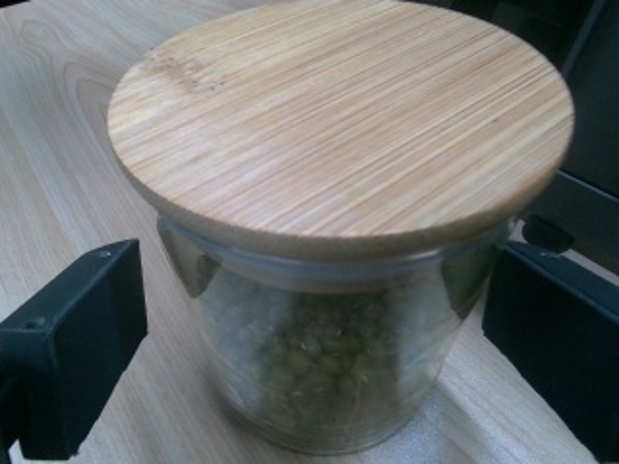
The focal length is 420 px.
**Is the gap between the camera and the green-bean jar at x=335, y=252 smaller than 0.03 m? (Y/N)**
N.

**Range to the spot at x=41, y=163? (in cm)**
The depth is 20.7 cm.

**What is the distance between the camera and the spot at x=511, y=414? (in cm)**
Around 13.1 cm.

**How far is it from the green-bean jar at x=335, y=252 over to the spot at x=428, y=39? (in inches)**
Around 2.2 in.

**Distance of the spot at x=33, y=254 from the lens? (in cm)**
It's about 16.7 cm away.

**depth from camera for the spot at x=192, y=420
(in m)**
The camera is 0.126 m from the spot at x=192, y=420.

